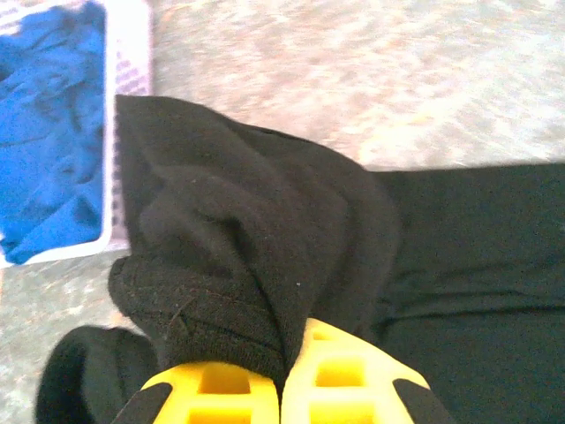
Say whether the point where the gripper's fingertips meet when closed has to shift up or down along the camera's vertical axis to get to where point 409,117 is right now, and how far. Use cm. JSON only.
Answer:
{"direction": "up", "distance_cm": 12.9}

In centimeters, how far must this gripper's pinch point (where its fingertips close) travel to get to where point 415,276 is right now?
24.2

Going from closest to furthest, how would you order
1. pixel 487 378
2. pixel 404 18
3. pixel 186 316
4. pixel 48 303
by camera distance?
pixel 186 316 < pixel 487 378 < pixel 404 18 < pixel 48 303

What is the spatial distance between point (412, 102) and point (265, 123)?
0.152 meters

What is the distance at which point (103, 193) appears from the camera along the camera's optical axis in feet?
1.018

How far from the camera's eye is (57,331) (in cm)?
39.4

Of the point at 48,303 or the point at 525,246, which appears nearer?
the point at 525,246

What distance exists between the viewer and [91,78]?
398 millimetres

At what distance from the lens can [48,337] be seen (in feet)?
1.300

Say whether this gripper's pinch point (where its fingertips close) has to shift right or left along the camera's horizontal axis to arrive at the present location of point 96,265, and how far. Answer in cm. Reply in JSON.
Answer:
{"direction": "left", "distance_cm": 21.0}

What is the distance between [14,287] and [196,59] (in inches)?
14.02

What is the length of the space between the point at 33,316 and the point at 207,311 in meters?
0.443

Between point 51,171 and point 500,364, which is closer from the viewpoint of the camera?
point 500,364

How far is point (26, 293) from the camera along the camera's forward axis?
0.415 meters

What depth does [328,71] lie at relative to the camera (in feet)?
1.216

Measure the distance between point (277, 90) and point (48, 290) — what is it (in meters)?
0.354

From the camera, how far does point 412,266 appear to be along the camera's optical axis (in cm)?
30.6

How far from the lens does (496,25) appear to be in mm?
336

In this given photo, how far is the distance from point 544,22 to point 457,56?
79 mm

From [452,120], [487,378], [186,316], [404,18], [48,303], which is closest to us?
[186,316]

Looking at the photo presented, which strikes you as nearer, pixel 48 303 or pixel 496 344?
pixel 496 344

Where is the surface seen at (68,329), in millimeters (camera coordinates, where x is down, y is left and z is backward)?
(132, 239, -391)

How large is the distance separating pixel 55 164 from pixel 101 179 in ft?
0.313

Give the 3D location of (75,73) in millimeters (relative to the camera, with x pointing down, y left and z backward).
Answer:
(-163, 238, -403)

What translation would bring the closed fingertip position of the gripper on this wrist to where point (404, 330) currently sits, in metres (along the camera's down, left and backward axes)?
(0.067, -0.108, -0.204)

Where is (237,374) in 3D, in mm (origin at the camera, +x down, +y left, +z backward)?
(34, 9, -72)

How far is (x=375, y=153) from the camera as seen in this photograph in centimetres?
34.2
